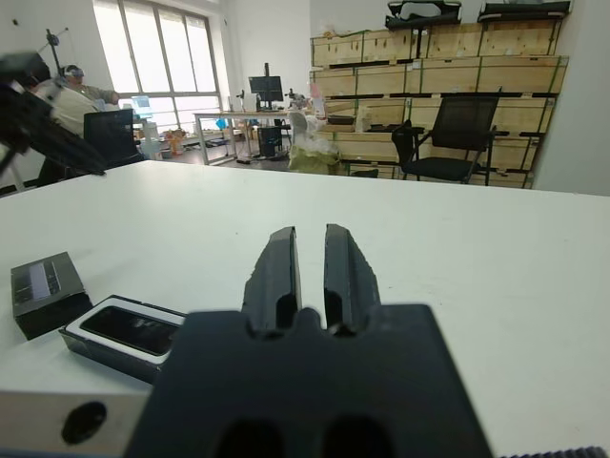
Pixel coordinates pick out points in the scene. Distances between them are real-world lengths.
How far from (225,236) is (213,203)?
0.16 m

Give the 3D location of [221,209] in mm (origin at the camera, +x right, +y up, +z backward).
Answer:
(-169, 64, -512)

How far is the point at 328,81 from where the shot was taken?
3184 millimetres

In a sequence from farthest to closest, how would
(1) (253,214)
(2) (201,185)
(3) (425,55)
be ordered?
(3) (425,55) → (2) (201,185) → (1) (253,214)

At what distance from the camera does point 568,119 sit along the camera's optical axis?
6.604ft

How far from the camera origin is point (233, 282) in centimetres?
30.3

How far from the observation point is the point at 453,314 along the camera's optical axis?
0.25m

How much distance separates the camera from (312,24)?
308.0cm

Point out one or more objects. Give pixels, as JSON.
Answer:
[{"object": "seated person", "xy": [75, 95]}]

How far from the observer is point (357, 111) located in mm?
3050

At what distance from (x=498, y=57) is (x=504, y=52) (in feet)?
0.62

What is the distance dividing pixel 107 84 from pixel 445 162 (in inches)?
165.65

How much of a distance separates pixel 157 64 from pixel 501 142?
4.72 meters

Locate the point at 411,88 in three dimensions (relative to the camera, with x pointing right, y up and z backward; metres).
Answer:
(0.904, 1.467, -2.647)

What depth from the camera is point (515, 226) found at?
1.333 feet

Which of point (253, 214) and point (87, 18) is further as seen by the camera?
point (87, 18)

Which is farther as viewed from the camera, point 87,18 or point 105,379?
point 87,18

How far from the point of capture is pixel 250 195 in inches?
23.03
